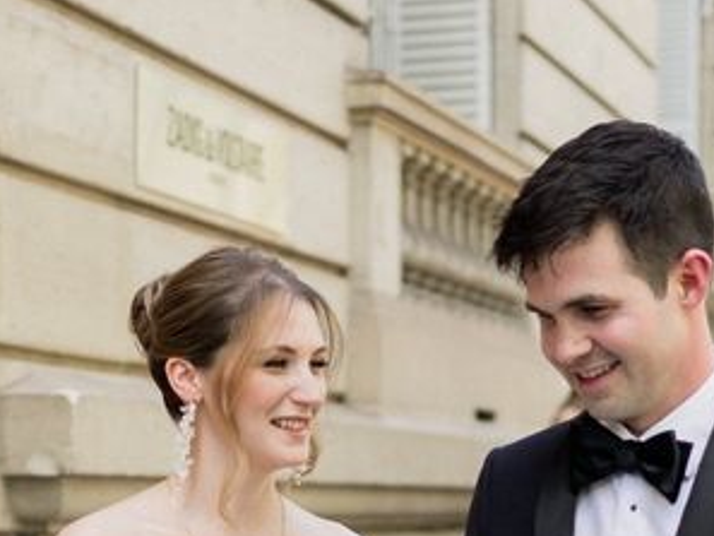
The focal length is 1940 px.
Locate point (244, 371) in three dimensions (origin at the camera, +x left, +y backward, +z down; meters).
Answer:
(0.20, -3.52, 0.19)

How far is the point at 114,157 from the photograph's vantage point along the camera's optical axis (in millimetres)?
5436

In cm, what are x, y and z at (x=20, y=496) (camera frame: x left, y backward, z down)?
(83, -489, 56)

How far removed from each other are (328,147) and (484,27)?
190 centimetres

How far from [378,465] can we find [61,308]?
1924mm

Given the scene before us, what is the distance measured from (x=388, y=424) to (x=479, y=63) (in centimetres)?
225

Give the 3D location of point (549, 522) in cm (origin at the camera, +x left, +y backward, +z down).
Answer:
(-27, -274, 36)

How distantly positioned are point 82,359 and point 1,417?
50 centimetres

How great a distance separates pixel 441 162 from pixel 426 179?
0.29 feet

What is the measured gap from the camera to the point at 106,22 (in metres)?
5.39

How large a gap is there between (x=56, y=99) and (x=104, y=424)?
33.9 inches

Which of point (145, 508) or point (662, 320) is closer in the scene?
point (662, 320)

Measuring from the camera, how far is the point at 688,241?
264 cm

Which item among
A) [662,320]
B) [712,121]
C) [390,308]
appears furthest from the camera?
[712,121]

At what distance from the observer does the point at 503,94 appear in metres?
8.67

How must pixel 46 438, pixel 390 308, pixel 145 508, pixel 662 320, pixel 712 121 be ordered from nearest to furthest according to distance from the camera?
pixel 662 320 < pixel 145 508 < pixel 46 438 < pixel 390 308 < pixel 712 121

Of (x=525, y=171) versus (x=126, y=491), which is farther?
(x=525, y=171)

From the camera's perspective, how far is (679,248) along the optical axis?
2626 millimetres

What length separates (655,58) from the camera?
1152cm

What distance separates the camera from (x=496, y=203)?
859cm

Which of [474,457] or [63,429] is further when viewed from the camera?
[474,457]

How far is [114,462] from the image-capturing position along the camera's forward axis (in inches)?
201

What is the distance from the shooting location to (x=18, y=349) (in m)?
4.96
